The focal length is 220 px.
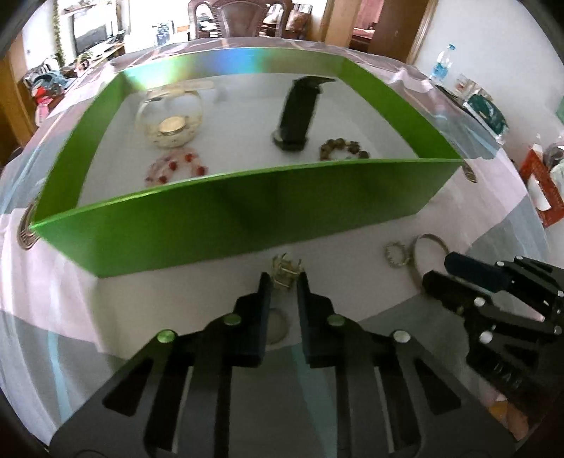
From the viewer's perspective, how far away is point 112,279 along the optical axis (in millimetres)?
111

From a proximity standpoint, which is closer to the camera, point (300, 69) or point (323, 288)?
point (323, 288)

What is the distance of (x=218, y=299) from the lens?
12.1 cm

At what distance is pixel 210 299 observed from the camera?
120mm

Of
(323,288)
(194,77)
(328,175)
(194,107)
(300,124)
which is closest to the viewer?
(328,175)

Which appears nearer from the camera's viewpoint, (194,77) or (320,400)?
(320,400)

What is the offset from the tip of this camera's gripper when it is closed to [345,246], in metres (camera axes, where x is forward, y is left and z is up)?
(0.021, -0.046, 0.018)

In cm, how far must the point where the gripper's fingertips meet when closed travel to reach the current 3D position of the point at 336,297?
3.8

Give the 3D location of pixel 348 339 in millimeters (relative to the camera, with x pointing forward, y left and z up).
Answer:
(67, -24, -41)

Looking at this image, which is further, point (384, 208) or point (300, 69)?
point (300, 69)

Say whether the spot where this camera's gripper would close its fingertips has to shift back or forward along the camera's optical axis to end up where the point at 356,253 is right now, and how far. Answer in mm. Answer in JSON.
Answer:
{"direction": "forward", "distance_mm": 20}

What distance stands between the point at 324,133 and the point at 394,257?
14.7cm

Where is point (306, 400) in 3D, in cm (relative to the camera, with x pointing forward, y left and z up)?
(9.5, -1.4, -10.4)

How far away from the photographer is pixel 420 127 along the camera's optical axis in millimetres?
151

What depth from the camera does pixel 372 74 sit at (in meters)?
0.18

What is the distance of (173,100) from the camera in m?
0.21

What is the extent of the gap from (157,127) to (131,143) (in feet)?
0.14

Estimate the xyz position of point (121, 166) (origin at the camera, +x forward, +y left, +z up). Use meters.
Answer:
(0.161, 0.154, 0.054)

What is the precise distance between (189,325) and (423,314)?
164 millimetres

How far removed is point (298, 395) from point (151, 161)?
0.22 metres

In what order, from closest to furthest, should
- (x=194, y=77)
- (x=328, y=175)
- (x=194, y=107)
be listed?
(x=328, y=175), (x=194, y=77), (x=194, y=107)

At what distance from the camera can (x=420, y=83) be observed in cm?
49.8

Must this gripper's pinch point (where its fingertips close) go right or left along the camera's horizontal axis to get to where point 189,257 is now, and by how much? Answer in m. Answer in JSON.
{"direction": "left", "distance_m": 0.055}

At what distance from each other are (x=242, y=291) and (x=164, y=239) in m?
0.06

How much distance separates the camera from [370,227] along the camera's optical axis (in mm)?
163

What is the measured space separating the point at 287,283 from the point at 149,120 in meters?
0.23

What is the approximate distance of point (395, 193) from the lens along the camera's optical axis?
12.6 cm
